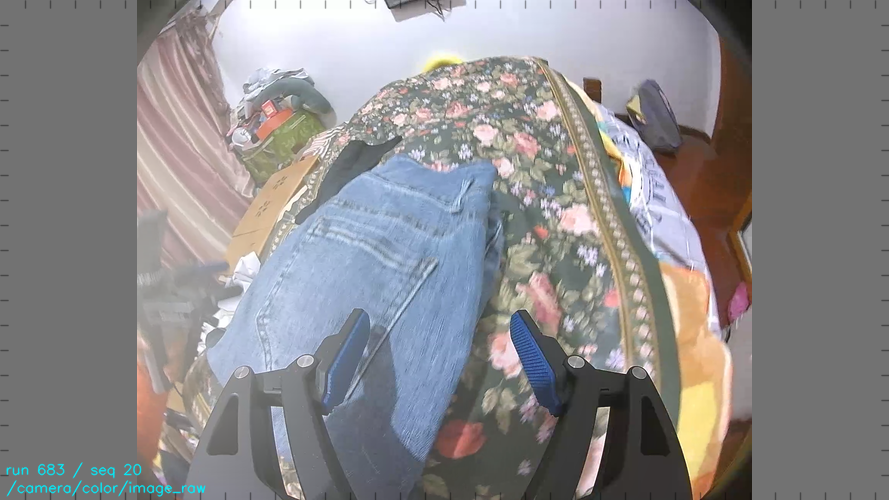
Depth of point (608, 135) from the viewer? ~0.306 m
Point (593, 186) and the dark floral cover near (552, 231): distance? ~0.120 m
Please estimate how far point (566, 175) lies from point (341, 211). ~0.325 m
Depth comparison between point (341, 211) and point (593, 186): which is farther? point (593, 186)
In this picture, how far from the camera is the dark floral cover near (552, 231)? ~0.276 m
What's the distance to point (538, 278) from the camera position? ~0.207 m
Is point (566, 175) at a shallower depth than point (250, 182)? yes
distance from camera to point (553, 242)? ~0.266 m
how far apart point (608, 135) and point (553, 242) ~0.264 m
